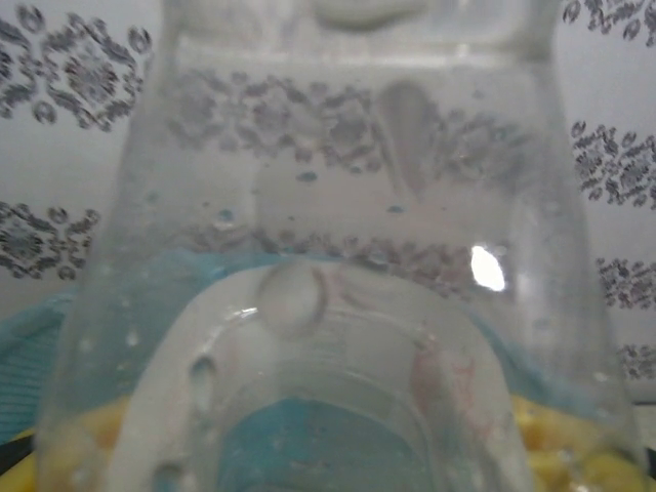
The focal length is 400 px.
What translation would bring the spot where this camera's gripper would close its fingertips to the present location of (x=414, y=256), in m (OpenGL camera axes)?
(0.092, 0.027, -0.309)

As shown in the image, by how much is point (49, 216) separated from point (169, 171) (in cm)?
9.9

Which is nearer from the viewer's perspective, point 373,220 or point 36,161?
point 36,161

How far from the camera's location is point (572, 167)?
1.230 ft

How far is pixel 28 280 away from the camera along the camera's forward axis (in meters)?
0.33

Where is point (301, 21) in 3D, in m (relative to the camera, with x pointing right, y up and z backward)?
(-0.013, 0.154, -0.270)

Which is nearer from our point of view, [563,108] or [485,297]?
[563,108]

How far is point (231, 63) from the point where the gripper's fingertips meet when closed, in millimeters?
253

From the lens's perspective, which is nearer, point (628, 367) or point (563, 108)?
point (563, 108)

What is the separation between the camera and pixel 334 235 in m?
0.37

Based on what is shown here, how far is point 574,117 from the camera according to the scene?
13.64 inches

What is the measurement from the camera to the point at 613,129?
0.36 meters

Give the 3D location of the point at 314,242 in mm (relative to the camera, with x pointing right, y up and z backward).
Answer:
(-6, 6, -366)

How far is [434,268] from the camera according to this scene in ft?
1.36

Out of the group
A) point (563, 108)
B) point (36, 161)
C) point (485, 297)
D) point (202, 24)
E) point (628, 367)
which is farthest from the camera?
point (628, 367)

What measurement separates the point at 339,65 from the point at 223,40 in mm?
82

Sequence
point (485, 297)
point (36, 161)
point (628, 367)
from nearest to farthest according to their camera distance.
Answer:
point (36, 161), point (485, 297), point (628, 367)

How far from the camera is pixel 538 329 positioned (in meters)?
0.50

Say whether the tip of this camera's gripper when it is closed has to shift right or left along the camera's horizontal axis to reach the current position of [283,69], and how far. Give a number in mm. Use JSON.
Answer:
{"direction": "left", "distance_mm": 28}

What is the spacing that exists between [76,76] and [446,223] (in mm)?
319

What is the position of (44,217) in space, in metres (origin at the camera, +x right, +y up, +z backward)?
(-0.213, 0.024, -0.306)

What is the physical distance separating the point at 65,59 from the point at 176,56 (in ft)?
0.23

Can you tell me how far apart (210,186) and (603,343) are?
54.4 cm

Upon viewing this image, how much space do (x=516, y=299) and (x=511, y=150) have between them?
18.6 centimetres

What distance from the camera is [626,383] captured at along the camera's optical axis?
60.5 cm

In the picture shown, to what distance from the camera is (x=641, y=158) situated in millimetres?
383

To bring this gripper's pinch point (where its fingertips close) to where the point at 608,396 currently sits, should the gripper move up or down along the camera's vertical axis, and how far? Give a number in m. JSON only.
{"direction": "down", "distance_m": 0.181}
